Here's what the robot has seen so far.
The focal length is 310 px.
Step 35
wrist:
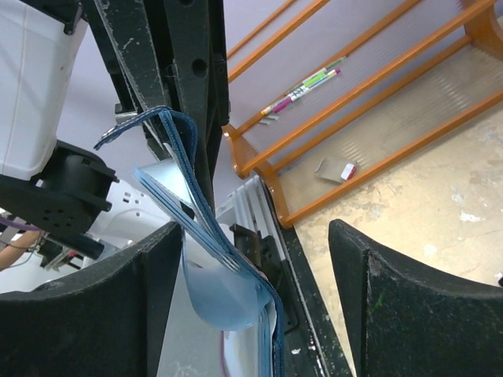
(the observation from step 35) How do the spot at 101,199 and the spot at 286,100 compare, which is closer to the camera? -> The spot at 101,199
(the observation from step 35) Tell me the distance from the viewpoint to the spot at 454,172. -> 0.481 meters
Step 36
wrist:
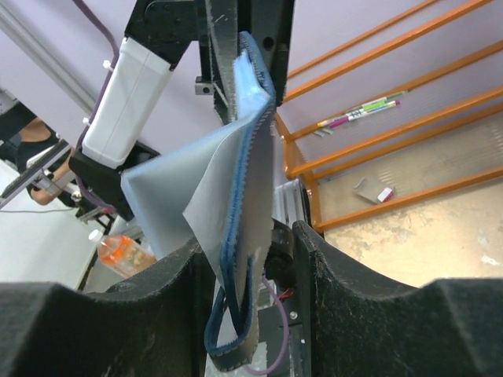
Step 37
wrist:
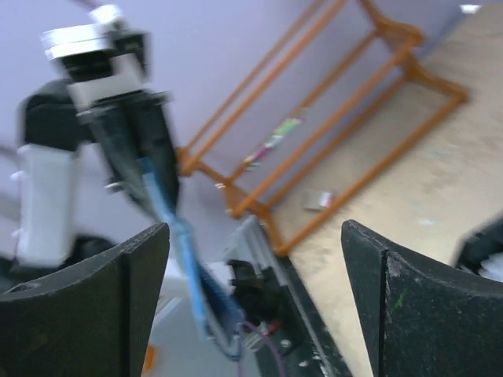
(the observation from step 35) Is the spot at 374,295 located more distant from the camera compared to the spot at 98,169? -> No
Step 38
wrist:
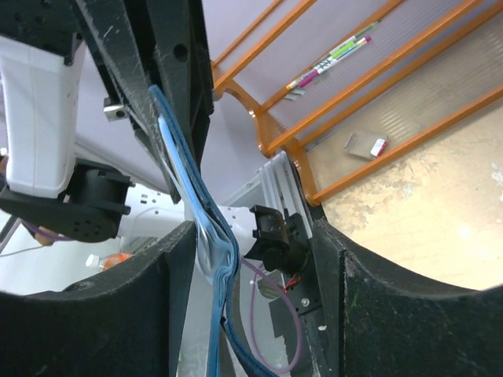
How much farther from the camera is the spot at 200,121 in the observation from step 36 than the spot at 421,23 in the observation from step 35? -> 0.167 meters
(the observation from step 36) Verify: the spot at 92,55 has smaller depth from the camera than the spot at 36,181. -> Yes
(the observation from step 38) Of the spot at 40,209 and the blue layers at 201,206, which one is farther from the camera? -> The spot at 40,209
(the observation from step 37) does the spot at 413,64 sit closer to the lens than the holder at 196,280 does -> No
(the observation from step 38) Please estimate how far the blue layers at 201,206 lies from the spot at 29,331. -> 0.072 meters
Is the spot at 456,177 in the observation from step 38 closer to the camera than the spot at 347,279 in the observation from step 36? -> No
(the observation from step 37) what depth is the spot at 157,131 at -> 0.282 meters
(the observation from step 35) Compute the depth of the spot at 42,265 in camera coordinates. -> 1.527 meters
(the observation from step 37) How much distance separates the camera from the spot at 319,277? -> 0.618 meters
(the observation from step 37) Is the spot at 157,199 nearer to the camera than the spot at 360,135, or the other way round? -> The spot at 157,199
